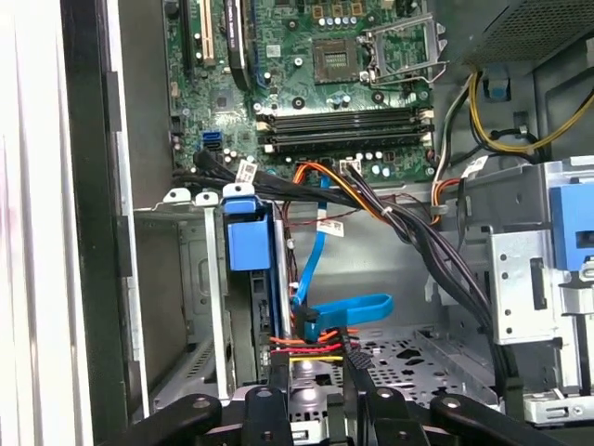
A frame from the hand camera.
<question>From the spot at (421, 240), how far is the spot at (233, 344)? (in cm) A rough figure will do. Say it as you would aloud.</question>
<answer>fifteen centimetres</answer>
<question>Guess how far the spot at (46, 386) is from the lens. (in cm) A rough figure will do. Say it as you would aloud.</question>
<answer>thirty-six centimetres</answer>
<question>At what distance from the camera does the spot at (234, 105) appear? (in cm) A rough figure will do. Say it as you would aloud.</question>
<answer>thirty-five centimetres</answer>
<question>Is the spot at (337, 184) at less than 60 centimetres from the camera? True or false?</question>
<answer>true</answer>
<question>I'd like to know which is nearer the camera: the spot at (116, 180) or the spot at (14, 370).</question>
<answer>the spot at (116, 180)</answer>
